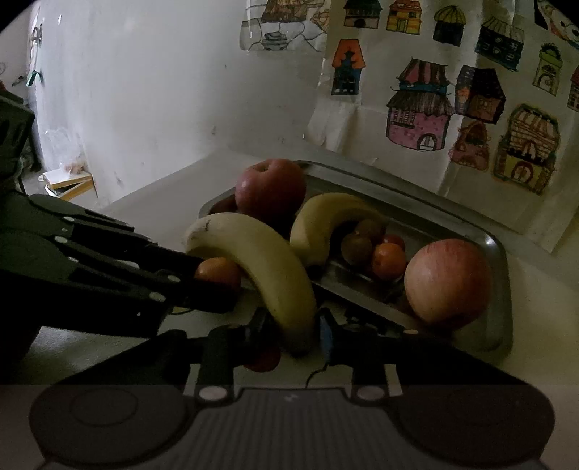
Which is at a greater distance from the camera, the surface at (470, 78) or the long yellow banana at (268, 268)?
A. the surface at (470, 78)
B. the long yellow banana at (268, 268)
A

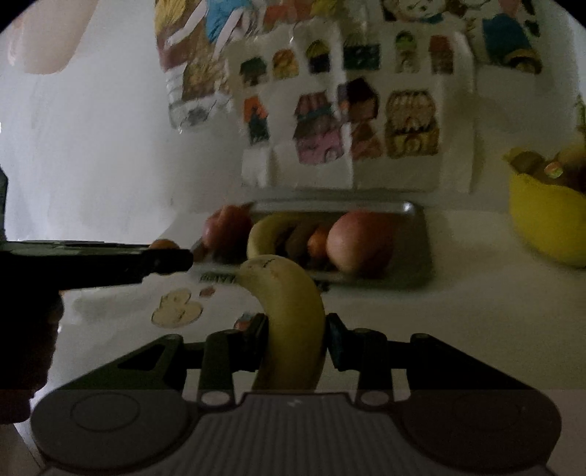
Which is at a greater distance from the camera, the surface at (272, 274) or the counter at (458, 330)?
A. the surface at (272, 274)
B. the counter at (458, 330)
B

